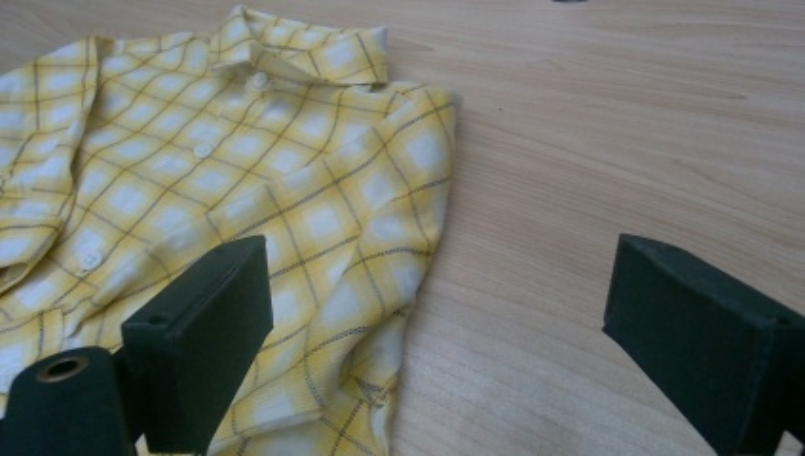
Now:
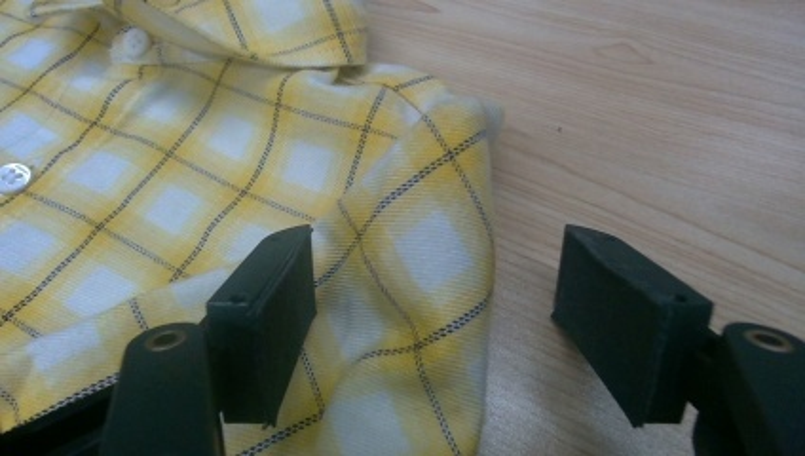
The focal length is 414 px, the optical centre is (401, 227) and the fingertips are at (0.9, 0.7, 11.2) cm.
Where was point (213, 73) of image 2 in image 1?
[302, 92]
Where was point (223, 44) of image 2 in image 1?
[310, 74]
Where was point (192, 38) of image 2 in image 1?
[293, 73]
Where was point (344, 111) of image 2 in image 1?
[374, 104]
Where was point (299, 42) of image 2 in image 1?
[349, 72]
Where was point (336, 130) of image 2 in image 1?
[370, 114]
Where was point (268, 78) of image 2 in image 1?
[333, 92]
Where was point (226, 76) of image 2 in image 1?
[309, 93]
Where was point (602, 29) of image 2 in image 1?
[535, 52]
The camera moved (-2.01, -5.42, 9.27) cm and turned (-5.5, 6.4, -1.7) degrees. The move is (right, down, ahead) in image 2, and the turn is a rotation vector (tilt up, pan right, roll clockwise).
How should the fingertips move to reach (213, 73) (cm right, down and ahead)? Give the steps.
Same point in image 1: (302, 92)
Lens distortion: small
Without the rotation = (302, 92) rotated by (5.5, -6.4, 1.7) degrees = (252, 37)
Disparity in x = 252 - 213 = 39 px
Pixels from centre = 252 - 401 = -149 px
Depth = (focal length · move right - pixels from centre · move ahead) / disparity = (414 · (-2.01) - (-149) · 9.27) / 39 = (-832.14 - (-1381.23)) / 39 = 549.09 / 39 = 14.1 cm
Right of the camera = (x - centre x) · depth / focal length = (213 - 401) · 14.1 / 414 = -6.4 cm
Down from the camera = (y - centre y) · depth / focal length = (73 - 227) · 14.1 / 414 = -5.2 cm
From the fingertips = (right, down, depth) - fingertips = (-6.4, -5.2, 14.1) - (0.9, 0.7, 11.2) = (-7.3, -5.9, 2.9) cm
Between the fingers? no
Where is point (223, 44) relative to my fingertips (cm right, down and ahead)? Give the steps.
Same point in image 1: (310, 74)
Lens distortion: small
Without the rotation = (310, 74) rotated by (5.5, -6.4, 1.7) degrees = (261, 18)
Disparity in x = 261 - 223 = 38 px
Pixels from centre = 261 - 401 = -140 px
Depth = (focal length · move right - pixels from centre · move ahead) / disparity = (414 · (-2.01) - (-140) · 9.27) / 38 = (-832.14 - (-1297.8)) / 38 = 465.66 / 38 = 12.3 cm
Right of the camera = (x - centre x) · depth / focal length = (223 - 401) · 12.3 / 414 = -5.3 cm
Down from the camera = (y - centre y) · depth / focal length = (44 - 227) · 12.3 / 414 = -5.4 cm
From the fingertips = (right, down, depth) - fingertips = (-5.3, -5.4, 12.3) - (0.9, 0.7, 11.2) = (-6.2, -6.1, 1.1) cm
Between the fingers? no
